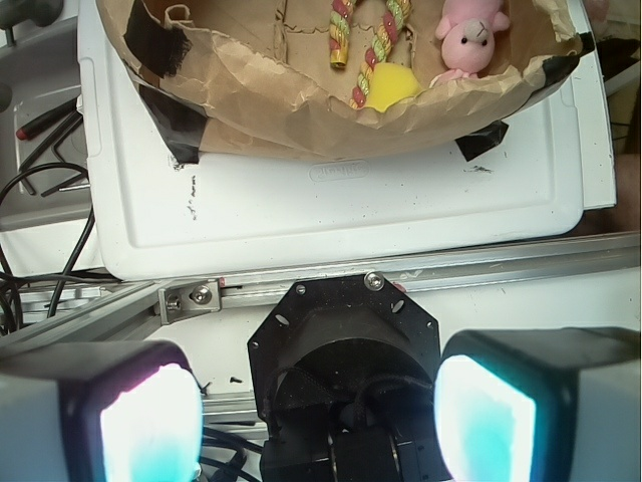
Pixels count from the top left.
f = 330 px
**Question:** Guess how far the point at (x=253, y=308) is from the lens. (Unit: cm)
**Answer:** 27.7 cm

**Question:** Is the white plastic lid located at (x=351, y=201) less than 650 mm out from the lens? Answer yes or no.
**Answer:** Yes

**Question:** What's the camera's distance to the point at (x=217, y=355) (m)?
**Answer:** 0.276 m

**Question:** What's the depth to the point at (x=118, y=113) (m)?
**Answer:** 0.279 m

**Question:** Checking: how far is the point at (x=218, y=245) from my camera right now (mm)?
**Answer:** 277 mm

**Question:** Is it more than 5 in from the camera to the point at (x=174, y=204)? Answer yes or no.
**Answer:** Yes

